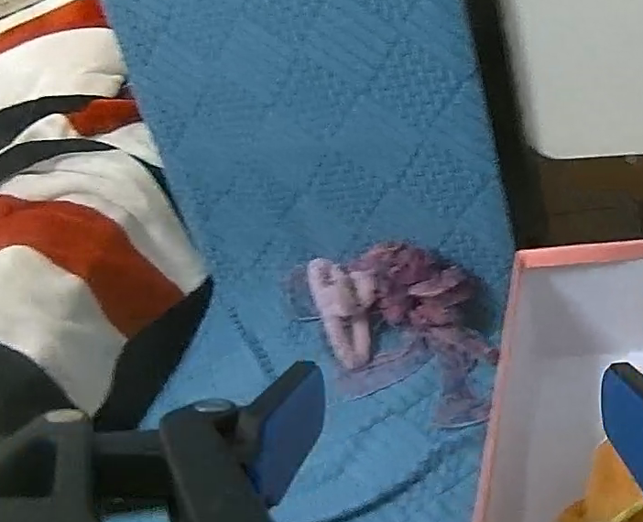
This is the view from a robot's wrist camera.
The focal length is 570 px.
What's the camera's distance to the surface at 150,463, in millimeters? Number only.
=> 92
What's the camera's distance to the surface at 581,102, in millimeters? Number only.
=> 326
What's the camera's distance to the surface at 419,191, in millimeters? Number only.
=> 464
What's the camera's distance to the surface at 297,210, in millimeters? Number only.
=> 533
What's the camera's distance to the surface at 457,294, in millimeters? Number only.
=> 479
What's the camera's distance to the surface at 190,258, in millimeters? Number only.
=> 671
